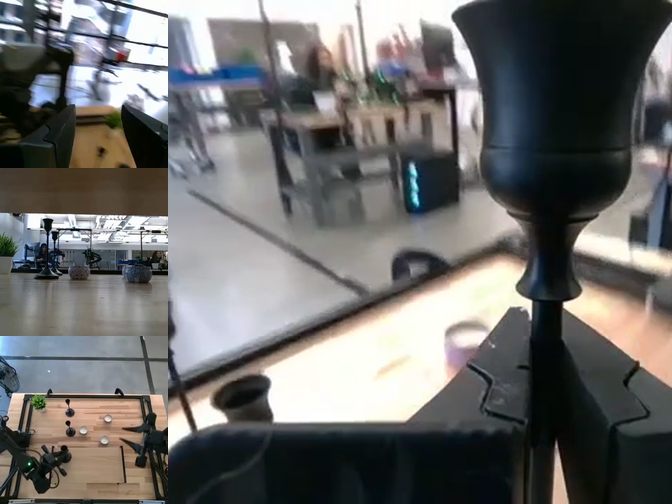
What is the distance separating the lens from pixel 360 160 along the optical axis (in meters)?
3.960

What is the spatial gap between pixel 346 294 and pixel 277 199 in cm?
229.6

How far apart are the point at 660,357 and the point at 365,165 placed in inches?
169.05

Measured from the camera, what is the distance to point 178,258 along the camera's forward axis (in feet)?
11.396

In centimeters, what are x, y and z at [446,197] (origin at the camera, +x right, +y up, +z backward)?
(24.9, 49.5, -419.5)

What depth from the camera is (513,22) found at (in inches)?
2.79

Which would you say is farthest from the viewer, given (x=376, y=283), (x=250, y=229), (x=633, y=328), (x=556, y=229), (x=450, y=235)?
(x=250, y=229)

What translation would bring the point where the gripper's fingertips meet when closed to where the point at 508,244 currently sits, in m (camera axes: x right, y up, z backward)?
(0.149, 0.035, -0.777)

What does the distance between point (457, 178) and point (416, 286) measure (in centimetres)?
352.4

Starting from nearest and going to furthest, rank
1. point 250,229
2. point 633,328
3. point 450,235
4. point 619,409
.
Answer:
point 619,409, point 633,328, point 450,235, point 250,229

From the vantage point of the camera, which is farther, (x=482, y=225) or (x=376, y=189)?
(x=376, y=189)

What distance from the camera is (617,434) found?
0.171 feet

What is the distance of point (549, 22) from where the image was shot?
0.224 ft

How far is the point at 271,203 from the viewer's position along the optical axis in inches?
182.68

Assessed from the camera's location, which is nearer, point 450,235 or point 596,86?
point 596,86

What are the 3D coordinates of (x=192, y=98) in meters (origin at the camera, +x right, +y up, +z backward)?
(-2.382, 1.628, -5.223)

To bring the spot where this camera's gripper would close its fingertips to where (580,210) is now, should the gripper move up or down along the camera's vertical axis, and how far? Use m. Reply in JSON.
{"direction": "up", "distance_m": 0.028}

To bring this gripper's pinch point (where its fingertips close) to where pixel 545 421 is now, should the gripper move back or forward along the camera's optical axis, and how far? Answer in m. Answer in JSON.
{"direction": "back", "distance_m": 0.022}

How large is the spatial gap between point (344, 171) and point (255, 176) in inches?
74.67

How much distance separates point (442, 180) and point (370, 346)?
11.751ft

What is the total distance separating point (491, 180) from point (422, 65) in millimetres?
4534

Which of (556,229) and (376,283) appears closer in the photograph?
(556,229)

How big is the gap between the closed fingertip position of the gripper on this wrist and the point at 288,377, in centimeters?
52.5

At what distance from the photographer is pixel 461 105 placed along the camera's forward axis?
4835mm

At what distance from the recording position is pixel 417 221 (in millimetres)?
3940

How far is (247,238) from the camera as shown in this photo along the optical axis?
3.776 meters

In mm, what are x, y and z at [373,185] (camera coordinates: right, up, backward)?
(-479, 707, -4974)
